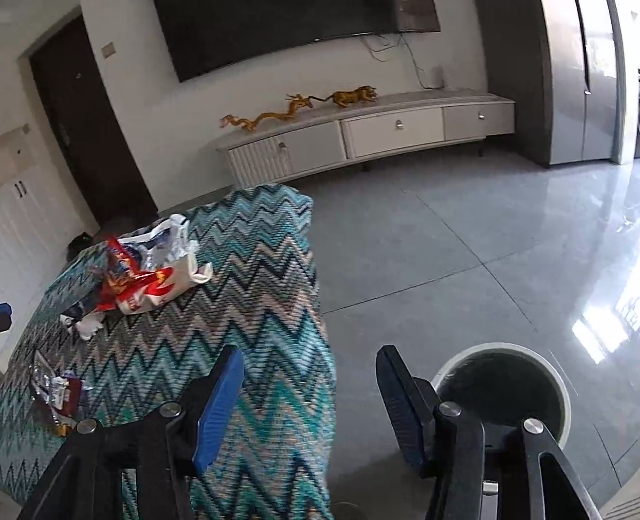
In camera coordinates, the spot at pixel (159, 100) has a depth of 139 cm.
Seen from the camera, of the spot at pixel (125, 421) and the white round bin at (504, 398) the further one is the white round bin at (504, 398).
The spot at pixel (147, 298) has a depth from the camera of 34 cm.
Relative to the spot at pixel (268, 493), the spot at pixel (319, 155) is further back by 135 cm.
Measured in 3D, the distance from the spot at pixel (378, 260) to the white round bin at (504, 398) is 70 cm.
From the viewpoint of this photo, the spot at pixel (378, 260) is 107 cm away.
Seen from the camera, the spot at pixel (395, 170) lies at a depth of 167 cm.
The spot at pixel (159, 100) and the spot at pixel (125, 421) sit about 177 cm from each other.
